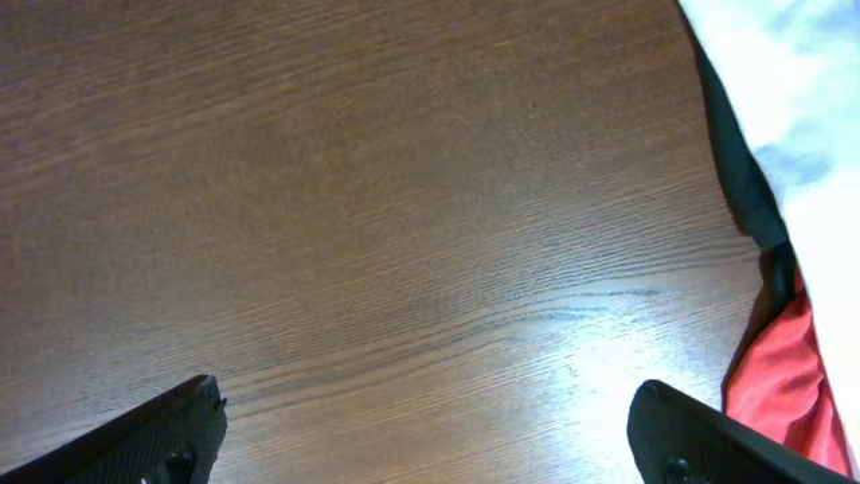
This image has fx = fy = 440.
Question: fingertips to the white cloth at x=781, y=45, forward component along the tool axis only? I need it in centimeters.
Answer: around 17.4 cm

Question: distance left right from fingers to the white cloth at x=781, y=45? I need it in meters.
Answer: right: 0.182 m

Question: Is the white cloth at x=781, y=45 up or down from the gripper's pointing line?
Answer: up

